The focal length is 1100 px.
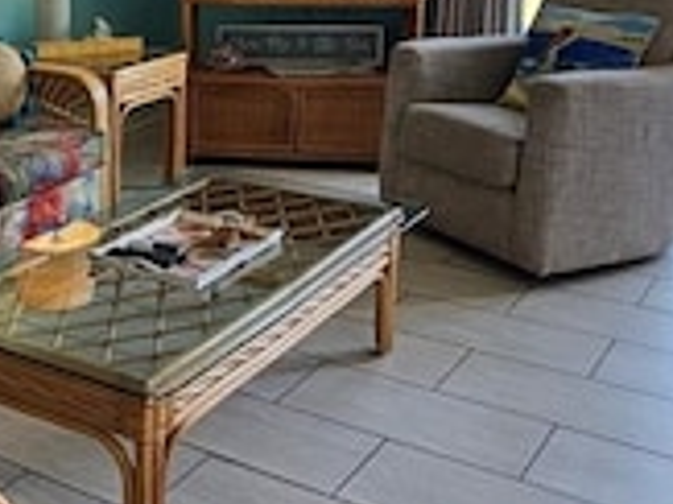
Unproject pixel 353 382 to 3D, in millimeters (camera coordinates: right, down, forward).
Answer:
(12, 309, 2813)

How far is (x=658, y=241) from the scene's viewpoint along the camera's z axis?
3737 mm

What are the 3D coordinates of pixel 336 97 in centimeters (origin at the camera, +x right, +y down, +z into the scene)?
(-3, -64, 457)

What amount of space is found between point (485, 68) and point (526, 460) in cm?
181

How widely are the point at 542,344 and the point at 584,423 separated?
1.39 feet

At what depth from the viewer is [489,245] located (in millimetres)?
3591

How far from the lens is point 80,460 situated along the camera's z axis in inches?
93.1

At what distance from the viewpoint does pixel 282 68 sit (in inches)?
182

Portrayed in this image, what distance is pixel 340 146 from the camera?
15.2 feet

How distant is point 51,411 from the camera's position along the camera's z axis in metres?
1.98

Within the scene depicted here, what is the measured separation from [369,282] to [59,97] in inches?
55.9

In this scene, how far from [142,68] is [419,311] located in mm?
1325

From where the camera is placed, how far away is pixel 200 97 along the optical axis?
461 centimetres

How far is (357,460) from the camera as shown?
2469 mm

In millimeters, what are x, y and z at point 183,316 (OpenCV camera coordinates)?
(-311, 123, 2161)

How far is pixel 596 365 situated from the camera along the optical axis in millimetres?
3016
